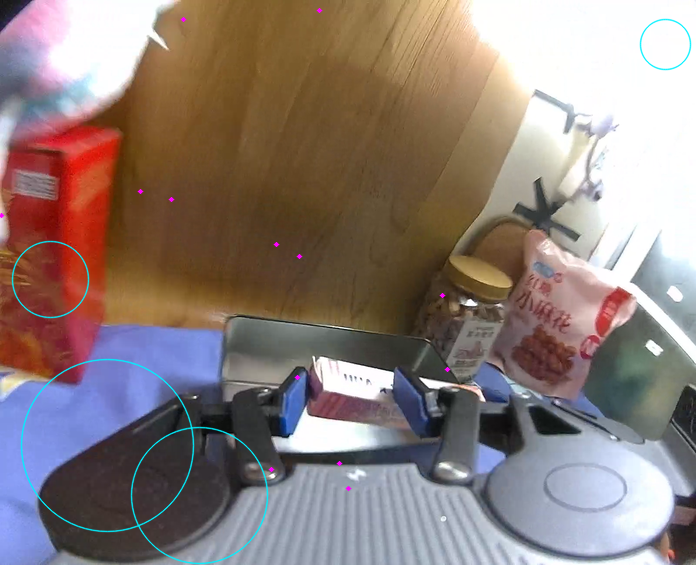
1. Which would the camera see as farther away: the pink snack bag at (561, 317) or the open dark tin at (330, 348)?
the pink snack bag
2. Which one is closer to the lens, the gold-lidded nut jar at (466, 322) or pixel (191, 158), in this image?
pixel (191, 158)
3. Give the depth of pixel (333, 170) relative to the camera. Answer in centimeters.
about 29.6cm
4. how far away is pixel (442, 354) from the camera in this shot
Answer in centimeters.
about 38.6cm
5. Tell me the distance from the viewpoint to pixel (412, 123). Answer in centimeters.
about 28.3cm
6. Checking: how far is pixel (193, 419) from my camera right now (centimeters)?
about 7.6cm
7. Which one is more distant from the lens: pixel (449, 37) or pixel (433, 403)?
pixel (449, 37)
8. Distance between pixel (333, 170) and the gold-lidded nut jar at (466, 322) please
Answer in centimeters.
about 22.2cm
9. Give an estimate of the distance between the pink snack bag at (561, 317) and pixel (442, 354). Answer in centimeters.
about 20.1cm
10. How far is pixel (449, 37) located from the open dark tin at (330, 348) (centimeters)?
about 32.6cm
